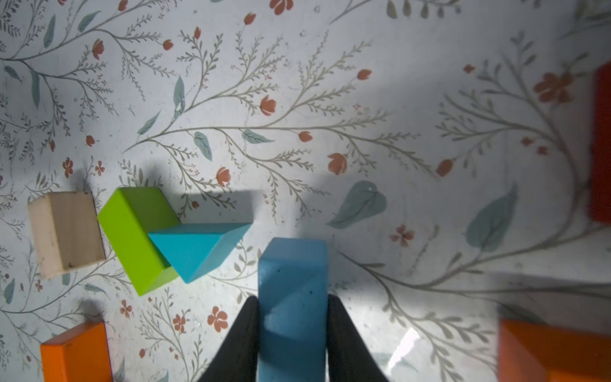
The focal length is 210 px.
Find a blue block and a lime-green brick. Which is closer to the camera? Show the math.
Blue block: at (293, 259), depth ≈ 8.2 cm
Lime-green brick: at (136, 212), depth ≈ 13.7 cm
Compare the depths: 8.2 < 13.7
Closer to the camera: blue block
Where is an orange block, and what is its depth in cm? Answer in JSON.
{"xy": [75, 353], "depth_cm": 16.8}
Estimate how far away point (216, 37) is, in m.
0.149
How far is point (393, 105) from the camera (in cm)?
11.4
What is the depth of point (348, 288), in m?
0.122
